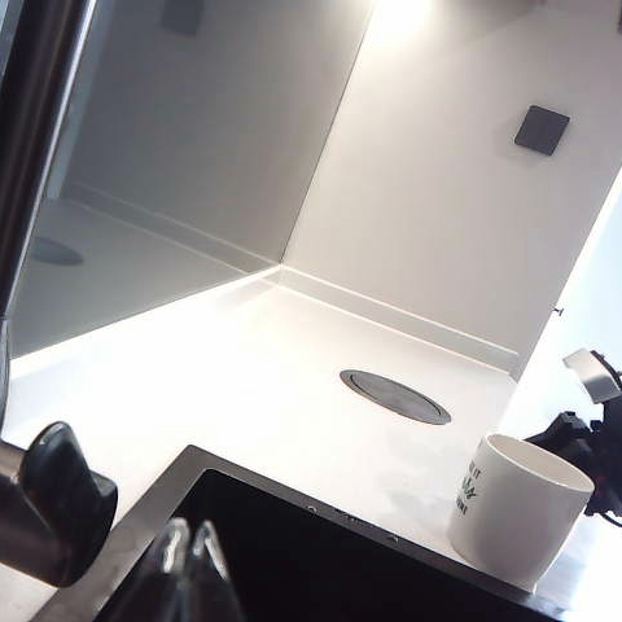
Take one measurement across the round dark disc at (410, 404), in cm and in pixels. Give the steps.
Real size: about 17.2 cm
Edges: (341, 372), (449, 422)
Size in pixels = sqrt((449 - 341)^2 + (422 - 372)^2) = 119 px
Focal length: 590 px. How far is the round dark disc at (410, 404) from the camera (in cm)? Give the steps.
Depth = focal length * real size / size in pixels = 590 * 17.2 / 119 = 85.3 cm
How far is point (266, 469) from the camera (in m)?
0.517
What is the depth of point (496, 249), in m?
1.365
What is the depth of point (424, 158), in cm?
137.0
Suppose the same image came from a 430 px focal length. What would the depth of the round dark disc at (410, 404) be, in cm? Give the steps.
Depth = focal length * real size / size in pixels = 430 * 17.2 / 119 = 62.2 cm
